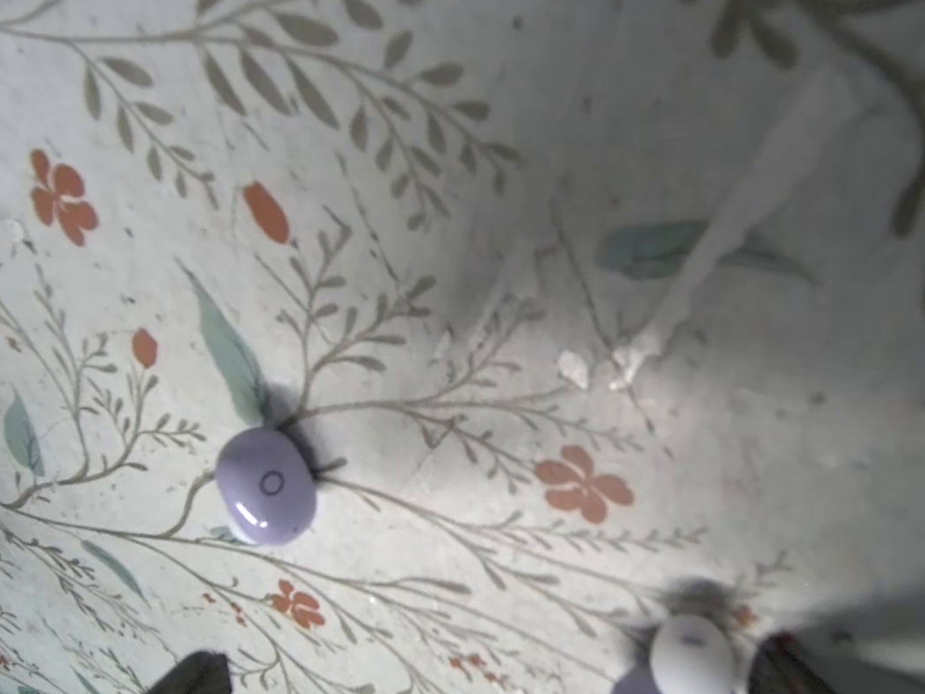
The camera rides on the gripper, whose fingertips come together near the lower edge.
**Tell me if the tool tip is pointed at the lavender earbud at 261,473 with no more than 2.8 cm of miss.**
No

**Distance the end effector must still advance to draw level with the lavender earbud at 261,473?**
I'd say 2 cm.

